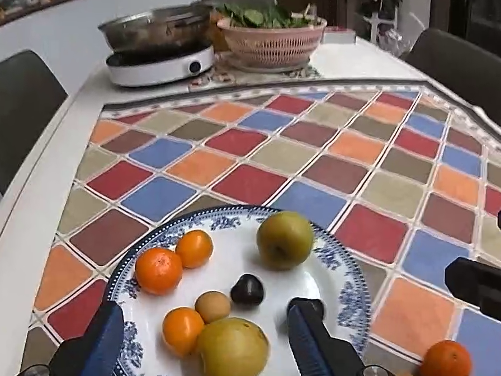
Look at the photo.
If you push the orange at pixel 158,266 toward the centre of the photo, on which side of it are you, right or left?
[A] right
[B] left
B
To slide the orange at pixel 158,266 toward the centre of the photo, which side of it should you push on, left or right?
[A] right
[B] left
B
